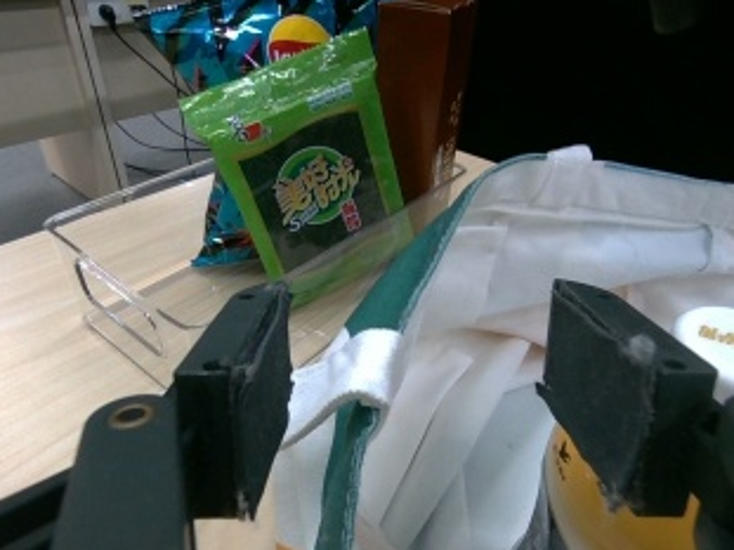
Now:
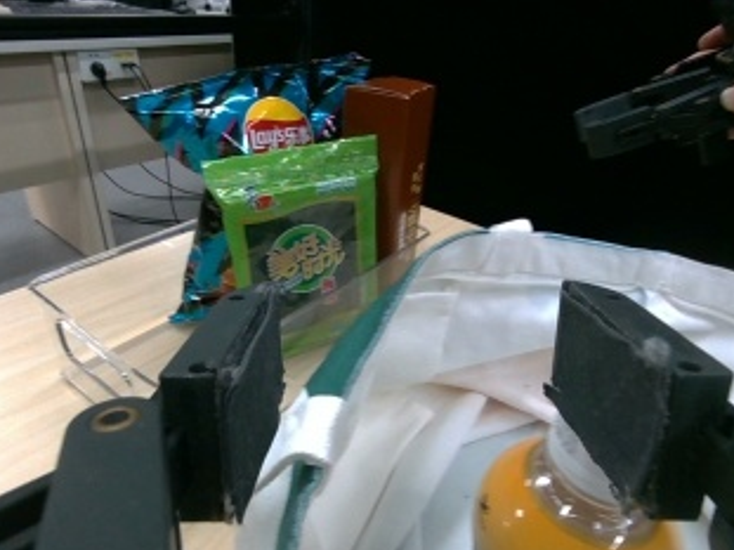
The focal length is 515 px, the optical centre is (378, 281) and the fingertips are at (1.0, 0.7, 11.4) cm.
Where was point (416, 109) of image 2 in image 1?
[458, 27]
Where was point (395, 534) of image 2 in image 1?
[438, 484]
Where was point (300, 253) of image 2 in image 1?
[310, 181]
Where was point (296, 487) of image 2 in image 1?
[346, 432]
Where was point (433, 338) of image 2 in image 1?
[478, 278]
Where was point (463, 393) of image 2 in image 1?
[505, 338]
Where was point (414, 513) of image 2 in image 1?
[457, 462]
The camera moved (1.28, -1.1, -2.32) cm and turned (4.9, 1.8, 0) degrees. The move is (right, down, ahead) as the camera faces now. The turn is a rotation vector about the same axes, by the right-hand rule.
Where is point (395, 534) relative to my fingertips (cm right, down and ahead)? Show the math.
In image 1: (438, 484)
Lens distortion: small
Corrected for the turn = (438, 484) rotated by (-4.9, -1.8, 0) degrees = (424, 536)
Shift in x = 424 − 395 = 29 px
Pixels from centre = 424 − 378 = 46 px
Depth = (focal length × move right − pixels from centre × move ahead) / shift = (515 × 1.28 − 46 × (-2.32)) / 29 = (659.2 − (-106.72)) / 29 = 765.92 / 29 = 26.4 cm
Right of the camera = (x − centre x) × depth / focal length = (395 − 378) × 26.4 / 515 = 0.9 cm
Down from the camera = (y − centre y) × depth / focal length = (534 − 281) × 26.4 / 515 = 13.0 cm
From the fingertips = (right, down, depth) − fingertips = (0.9, 13.0, 26.4) − (1.0, 0.7, 11.4) = (-0.1, 12.3, 15.0) cm
Would closing now pinch that exact spot? no
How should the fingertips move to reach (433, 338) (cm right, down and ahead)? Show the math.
In image 1: (478, 278)
Lens distortion: small
Corrected for the turn = (478, 278) rotated by (-4.9, -1.8, 0) degrees = (462, 322)
Shift in x = 462 − 433 = 29 px
Pixels from centre = 462 − 378 = 84 px
Depth = (focal length × move right − pixels from centre × move ahead) / shift = (515 × 1.28 − 84 × (-2.32)) / 29 = (659.2 − (-194.88)) / 29 = 854.08 / 29 = 29.5 cm
Right of the camera = (x − centre x) × depth / focal length = (433 − 378) × 29.5 / 515 = 3.2 cm
Down from the camera = (y − centre y) × depth / focal length = (338 − 281) × 29.5 / 515 = 3.3 cm
From the fingertips = (right, down, depth) − fingertips = (3.2, 3.3, 29.5) − (1.0, 0.7, 11.4) = (2.2, 2.6, 18.1) cm
Would closing now pinch that exact spot? no
